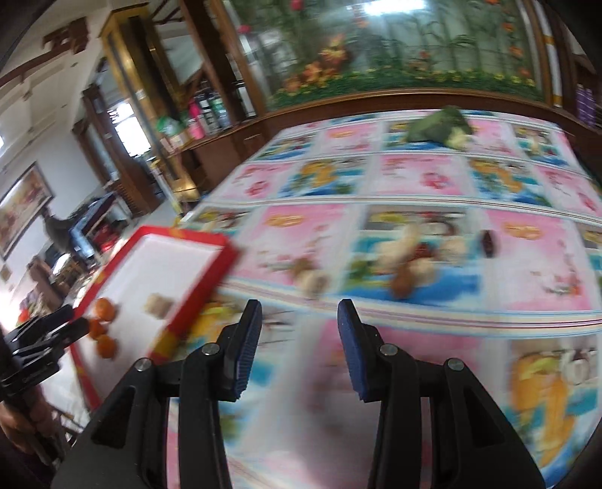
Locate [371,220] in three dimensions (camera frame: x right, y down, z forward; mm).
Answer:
(79, -30, 242)

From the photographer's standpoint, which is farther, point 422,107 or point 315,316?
point 422,107

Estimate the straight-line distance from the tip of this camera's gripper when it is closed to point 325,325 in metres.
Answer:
0.053

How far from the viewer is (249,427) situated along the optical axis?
12.5 cm

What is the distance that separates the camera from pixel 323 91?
1087 millimetres

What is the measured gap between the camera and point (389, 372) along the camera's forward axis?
0.066 m

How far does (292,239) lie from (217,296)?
10.5cm

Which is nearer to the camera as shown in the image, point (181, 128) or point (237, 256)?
point (237, 256)

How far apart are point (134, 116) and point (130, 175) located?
156.1cm

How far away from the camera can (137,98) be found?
4.596ft

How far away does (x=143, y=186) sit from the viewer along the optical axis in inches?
118.85

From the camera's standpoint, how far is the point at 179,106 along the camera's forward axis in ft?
5.463

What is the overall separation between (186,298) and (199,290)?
1.8cm

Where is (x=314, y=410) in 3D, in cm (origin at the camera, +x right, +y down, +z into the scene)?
(1.1, 10.7, 12.5)

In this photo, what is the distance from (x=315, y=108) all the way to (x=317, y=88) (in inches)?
5.27

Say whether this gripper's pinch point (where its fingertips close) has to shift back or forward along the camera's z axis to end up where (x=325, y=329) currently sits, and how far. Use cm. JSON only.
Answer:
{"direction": "forward", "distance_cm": 4.0}

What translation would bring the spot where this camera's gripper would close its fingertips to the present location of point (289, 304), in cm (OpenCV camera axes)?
(-0.9, 1.2, 6.9)

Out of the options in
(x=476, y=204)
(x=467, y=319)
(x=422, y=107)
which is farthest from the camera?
(x=422, y=107)

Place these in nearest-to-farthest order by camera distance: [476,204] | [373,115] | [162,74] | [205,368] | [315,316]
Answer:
1. [205,368]
2. [315,316]
3. [476,204]
4. [373,115]
5. [162,74]

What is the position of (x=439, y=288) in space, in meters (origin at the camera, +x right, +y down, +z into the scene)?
(0.112, 0.032, 0.158)

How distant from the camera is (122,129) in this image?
2.776m

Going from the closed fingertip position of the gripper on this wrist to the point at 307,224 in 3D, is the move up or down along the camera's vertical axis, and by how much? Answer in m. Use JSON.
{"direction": "up", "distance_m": 0.065}

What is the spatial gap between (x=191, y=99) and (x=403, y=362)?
7.057 ft

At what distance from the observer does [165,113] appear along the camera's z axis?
156.9 centimetres

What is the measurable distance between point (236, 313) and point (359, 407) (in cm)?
13.9

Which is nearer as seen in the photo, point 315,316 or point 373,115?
point 315,316

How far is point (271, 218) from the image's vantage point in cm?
30.9
